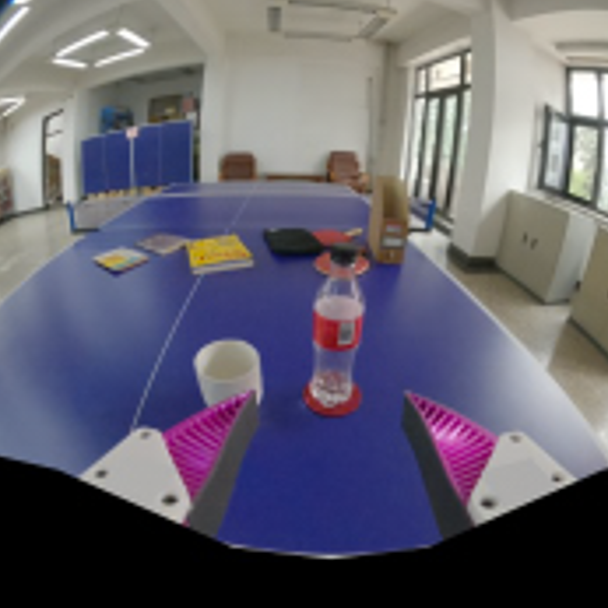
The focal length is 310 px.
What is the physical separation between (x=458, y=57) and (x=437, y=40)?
0.455m

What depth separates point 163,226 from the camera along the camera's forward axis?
127.4 cm

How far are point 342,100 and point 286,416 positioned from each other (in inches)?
261.67

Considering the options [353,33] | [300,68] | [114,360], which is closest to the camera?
[114,360]

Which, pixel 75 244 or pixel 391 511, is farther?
pixel 75 244

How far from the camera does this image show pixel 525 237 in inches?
97.34

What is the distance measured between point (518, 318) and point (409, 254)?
1.791 meters

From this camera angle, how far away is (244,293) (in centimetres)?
75.7

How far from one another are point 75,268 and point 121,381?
2.240ft

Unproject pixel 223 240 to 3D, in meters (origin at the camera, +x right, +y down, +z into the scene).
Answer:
(-0.288, -0.218, 1.045)

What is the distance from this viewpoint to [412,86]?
184.25 inches

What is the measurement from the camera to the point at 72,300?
0.677m

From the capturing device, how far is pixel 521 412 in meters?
0.398

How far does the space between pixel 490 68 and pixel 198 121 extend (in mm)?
5594

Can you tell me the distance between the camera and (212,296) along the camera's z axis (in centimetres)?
73.6

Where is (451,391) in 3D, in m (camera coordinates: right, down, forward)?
(0.247, 0.154, 0.466)

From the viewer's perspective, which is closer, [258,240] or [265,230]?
[258,240]

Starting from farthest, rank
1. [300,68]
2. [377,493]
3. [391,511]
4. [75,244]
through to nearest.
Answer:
[300,68]
[75,244]
[377,493]
[391,511]

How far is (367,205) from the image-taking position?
70.74 inches

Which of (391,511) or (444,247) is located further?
(444,247)

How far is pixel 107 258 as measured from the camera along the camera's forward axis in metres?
0.904

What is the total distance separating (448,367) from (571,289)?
117.12 inches

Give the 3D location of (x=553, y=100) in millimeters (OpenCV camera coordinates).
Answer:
(3106, -2527, 2163)
